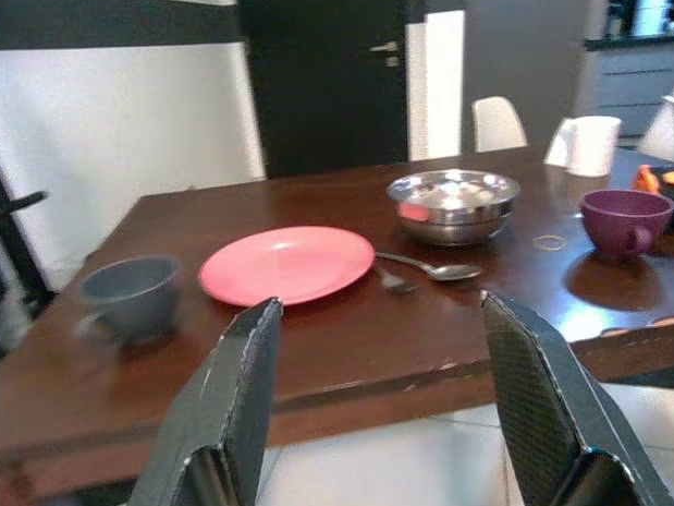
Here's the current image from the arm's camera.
Figure out whether the point at (354,429) or the spoon @ (428,268) is nearer the camera. the point at (354,429)
Figure out whether the mug @ (624,221) or the desk @ (352,350) is nearer the camera. the desk
Figure out whether the paper roll @ (592,144) or the point at (543,424) is nearer the camera. the point at (543,424)
